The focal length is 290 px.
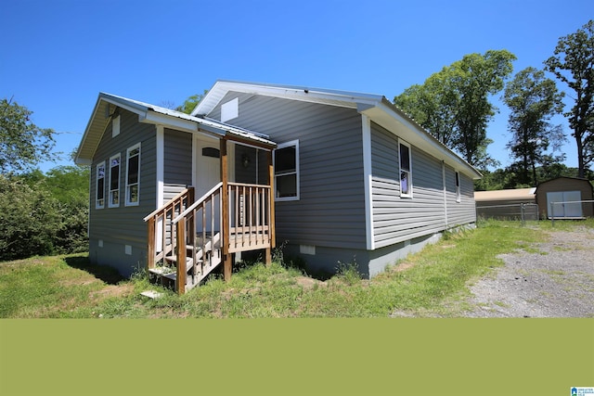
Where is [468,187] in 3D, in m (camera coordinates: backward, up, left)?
(-17.19, 0.61, -10.24)

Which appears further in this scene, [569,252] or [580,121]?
[580,121]

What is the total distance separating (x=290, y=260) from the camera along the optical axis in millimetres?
7000

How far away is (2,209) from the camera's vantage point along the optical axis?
12.1 meters

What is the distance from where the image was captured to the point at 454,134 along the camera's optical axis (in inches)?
1308

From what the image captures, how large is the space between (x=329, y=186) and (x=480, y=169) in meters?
34.4

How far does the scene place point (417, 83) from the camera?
108 feet

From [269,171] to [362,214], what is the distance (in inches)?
89.9

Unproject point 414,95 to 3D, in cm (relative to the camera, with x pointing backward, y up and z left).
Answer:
(-3294, 1181, -1346)

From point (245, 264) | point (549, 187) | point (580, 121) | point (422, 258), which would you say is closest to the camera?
point (245, 264)

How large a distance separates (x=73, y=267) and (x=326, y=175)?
8966mm

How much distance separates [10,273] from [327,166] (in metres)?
10.0

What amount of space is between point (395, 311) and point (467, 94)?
109ft

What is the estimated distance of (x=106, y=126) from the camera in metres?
9.55

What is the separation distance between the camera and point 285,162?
754cm

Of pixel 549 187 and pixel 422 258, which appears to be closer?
pixel 422 258

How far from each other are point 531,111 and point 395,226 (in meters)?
35.4

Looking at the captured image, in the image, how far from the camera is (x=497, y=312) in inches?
157

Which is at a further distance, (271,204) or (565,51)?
(565,51)

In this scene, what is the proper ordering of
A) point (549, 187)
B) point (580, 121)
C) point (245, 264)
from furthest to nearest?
point (580, 121) > point (549, 187) > point (245, 264)

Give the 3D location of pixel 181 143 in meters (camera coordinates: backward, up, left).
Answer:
(-6.81, 1.30, 2.74)

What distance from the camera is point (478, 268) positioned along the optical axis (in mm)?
6523

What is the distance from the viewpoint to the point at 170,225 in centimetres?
640
